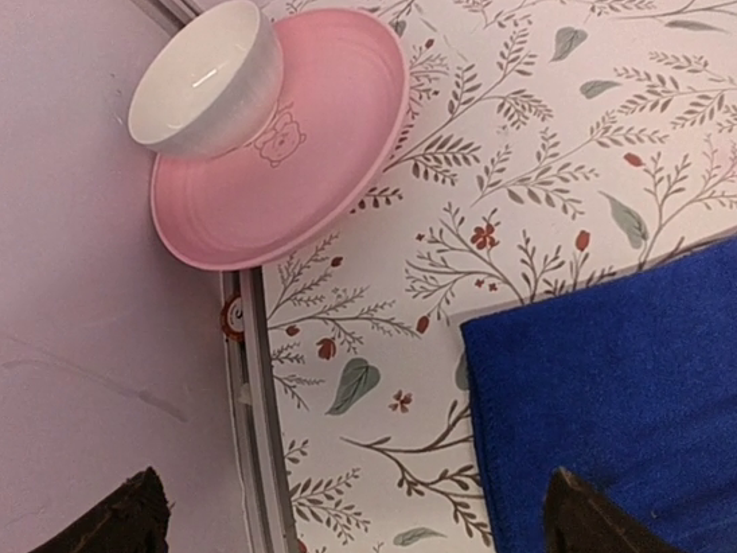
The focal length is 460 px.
Q1. Based on this photo, what's the distance between pixel x=603, y=209 and pixel x=695, y=22 in millimeters? Return JSON.
A1. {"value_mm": 144}

Q2. Please tell me the depth of pixel x=342, y=12 as seen from the camera. Answer in millimeters. Return JSON.
A2. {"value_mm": 275}

Q3. From where the camera stands, is pixel x=656, y=407 or pixel x=318, y=42 closer? Return JSON.
A3. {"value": "pixel x=656, y=407"}

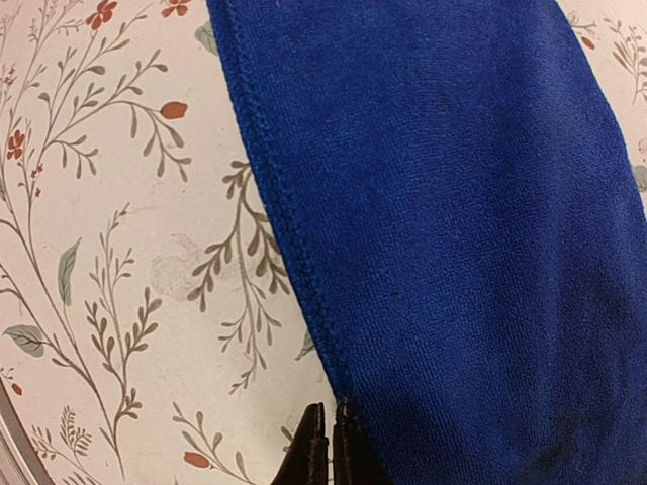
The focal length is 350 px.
Q4. Based on this photo, what's the distance between pixel x=193, y=283 and pixel x=509, y=416 in millimeters? Return JSON.
A4. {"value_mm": 118}

Q5. Please tell me the depth of pixel x=285, y=241 as seen from the camera. Answer in millimeters. Return JSON.
A5. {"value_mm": 109}

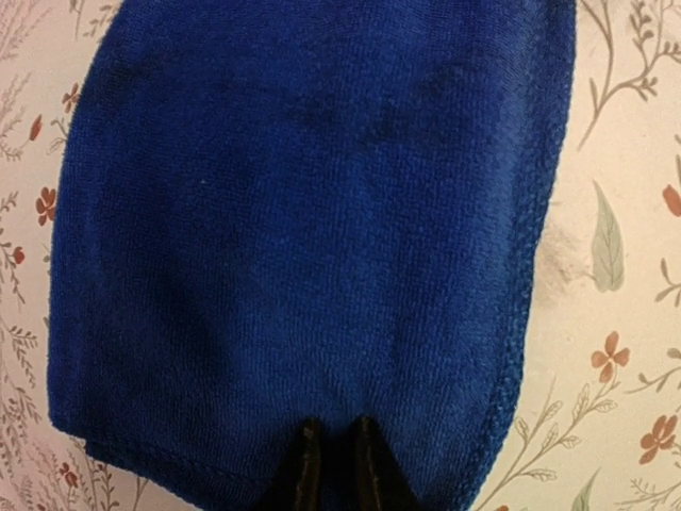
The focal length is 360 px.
Q6. Based on this photo, what's the distance between pixel x=172, y=335 and pixel x=189, y=490 in millimeters? Return JSON.
A6. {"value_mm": 57}

Q7. Please tell me the depth of pixel x=37, y=142 as seen from the camera. Answer in millimeters. Return JSON.
A7. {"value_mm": 116}

